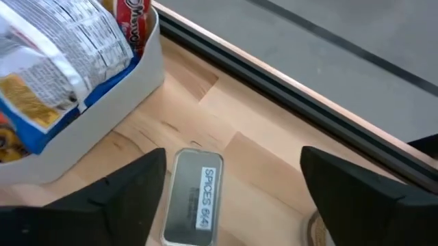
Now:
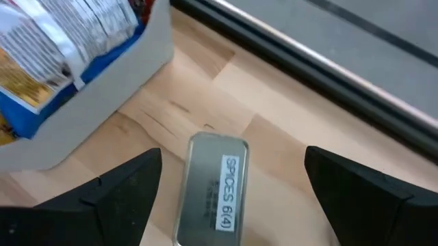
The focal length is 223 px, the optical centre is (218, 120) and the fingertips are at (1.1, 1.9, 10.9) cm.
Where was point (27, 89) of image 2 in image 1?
[40, 113]
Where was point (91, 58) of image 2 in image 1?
[93, 86]
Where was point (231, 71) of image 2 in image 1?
[215, 93]
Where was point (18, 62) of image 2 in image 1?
[35, 92]
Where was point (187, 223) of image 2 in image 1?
[172, 222]
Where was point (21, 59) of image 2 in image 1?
[37, 89]
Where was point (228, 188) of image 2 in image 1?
[206, 193]
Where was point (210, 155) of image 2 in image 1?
[192, 166]
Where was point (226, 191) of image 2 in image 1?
[205, 196]
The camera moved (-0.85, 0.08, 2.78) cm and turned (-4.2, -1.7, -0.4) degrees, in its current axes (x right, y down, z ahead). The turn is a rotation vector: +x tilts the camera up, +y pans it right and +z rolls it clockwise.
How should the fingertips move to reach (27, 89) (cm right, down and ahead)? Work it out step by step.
Match in image 1: (40, 113)
Lens distortion: small
With the camera's turn undone = (40, 113) rotated by (4.2, 1.7, 0.4) degrees = (50, 96)
Shift in x = 50 - 27 = 23 px
Pixels from centre = 50 - 218 = -168 px
Depth = (focal length × move right - pixels from centre × move ahead) / shift = (223 × (-0.85) - (-168) × 2.78) / 23 = (-189.55 - (-467.04)) / 23 = 277.49 / 23 = 12.1 cm
Right of the camera = (x - centre x) × depth / focal length = (27 - 218) × 12.1 / 223 = -10.4 cm
Down from the camera = (y - centre y) × depth / focal length = (89 - 120) × 12.1 / 223 = -1.7 cm
Offset = (right, down, depth) - fingertips = (-10.4, -1.7, 12.1) - (1.1, 1.9, 10.9) = (-11.5, -3.6, 1.2) cm
If I closed now, would that point be between the fingertips? no
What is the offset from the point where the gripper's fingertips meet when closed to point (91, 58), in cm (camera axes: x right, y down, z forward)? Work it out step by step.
Match in image 1: (93, 86)
Lens distortion: small
With the camera's turn undone = (93, 86) rotated by (4.2, 1.7, 0.4) degrees = (100, 69)
Shift in y = 69 - 58 = 11 px
Pixels from centre = 69 - 120 = -51 px
Depth = (focal length × move down - pixels from centre × move ahead) / shift = (223 × 0.08 - (-51) × 2.78) / 11 = (17.84 - (-141.78)) / 11 = 159.62 / 11 = 14.5 cm
Right of the camera = (x - centre x) × depth / focal length = (91 - 218) × 14.5 / 223 = -8.3 cm
Down from the camera = (y - centre y) × depth / focal length = (58 - 120) × 14.5 / 223 = -4.0 cm
Offset = (right, down, depth) - fingertips = (-8.3, -4.0, 14.5) - (1.1, 1.9, 10.9) = (-9.4, -5.9, 3.6) cm
If I closed now, would that point be between the fingertips? no
